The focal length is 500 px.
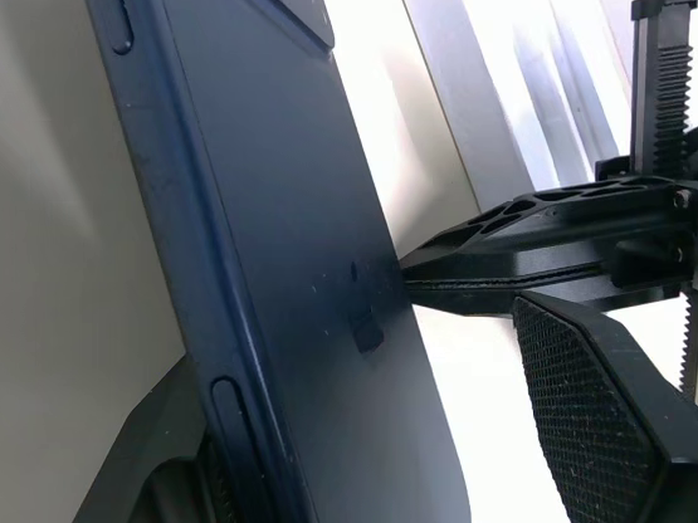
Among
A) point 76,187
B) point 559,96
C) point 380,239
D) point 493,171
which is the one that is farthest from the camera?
point 559,96

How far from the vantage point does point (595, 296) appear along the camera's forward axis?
5.13 inches

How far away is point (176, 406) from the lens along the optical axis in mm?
70

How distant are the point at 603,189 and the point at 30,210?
0.134 metres

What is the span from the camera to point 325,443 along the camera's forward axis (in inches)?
2.70

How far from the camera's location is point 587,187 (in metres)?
0.140

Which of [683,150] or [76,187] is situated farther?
[683,150]

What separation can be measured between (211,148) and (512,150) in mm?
146

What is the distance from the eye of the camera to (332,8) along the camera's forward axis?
0.490 ft

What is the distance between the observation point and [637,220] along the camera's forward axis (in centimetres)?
12.8

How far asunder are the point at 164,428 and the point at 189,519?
0.48 inches

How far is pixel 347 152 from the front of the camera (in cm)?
12.1

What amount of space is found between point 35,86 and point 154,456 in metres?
0.068

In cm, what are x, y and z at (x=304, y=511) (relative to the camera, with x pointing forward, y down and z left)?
(6.1, 3.1, 0.5)

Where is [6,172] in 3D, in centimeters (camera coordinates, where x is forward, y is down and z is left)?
(8.1, -1.5, 5.7)

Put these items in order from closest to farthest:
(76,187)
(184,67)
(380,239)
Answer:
(184,67), (76,187), (380,239)

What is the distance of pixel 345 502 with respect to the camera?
0.070 metres

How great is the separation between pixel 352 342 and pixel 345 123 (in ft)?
0.201

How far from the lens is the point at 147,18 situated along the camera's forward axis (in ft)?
0.193

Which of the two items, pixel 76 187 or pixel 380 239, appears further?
pixel 380 239

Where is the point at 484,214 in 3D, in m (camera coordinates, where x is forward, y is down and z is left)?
(0.143, -0.014, -0.039)

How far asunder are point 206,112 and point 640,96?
0.418ft
